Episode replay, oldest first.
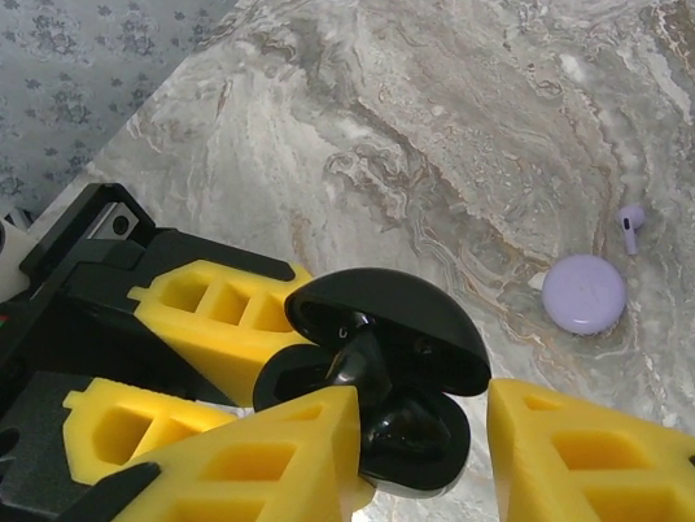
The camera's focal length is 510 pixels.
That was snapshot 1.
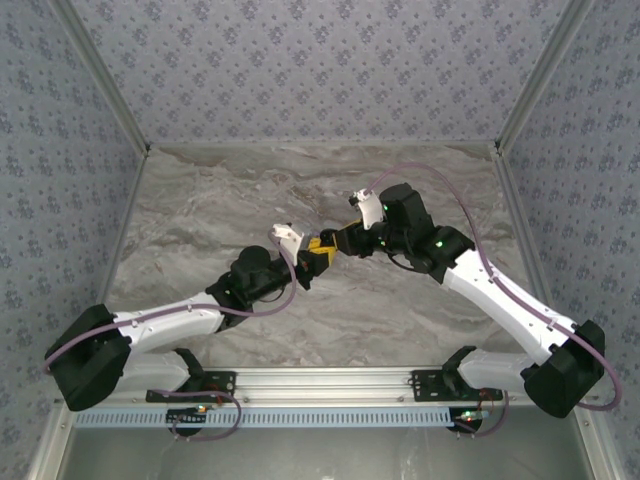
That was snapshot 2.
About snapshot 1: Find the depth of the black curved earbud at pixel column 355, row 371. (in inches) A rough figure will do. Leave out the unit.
4
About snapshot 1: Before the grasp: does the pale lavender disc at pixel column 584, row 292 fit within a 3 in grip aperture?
yep
